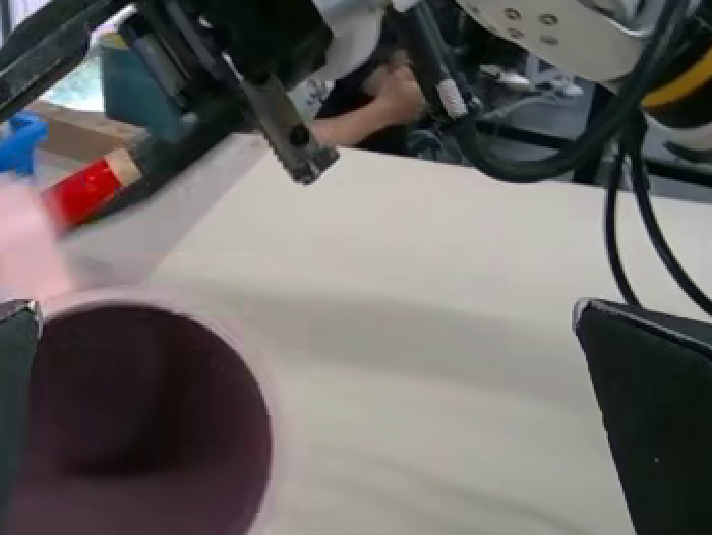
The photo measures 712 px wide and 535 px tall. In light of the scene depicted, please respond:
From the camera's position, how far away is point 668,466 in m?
0.088

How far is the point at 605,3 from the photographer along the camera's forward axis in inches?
10.40

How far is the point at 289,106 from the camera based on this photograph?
222 mm

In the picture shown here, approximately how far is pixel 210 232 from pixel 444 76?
383 mm

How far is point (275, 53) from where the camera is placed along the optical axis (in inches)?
8.27

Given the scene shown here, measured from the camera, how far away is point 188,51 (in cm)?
20.8

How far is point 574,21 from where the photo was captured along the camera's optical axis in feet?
0.897

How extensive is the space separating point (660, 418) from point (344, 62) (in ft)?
0.556

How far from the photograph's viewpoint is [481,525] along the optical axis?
1.200 feet

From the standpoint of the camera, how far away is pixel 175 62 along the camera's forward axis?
21.1 centimetres

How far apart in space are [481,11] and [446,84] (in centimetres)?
5.7

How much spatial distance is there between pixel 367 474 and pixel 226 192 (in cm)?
35.2

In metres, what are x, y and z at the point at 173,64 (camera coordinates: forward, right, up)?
(0.212, -0.049, 0.055)

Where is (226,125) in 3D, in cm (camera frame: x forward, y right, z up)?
(21.9, -3.6, 3.9)

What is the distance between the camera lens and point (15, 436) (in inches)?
3.45

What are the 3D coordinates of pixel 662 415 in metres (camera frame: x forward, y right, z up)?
(0.090, 0.032, -0.016)
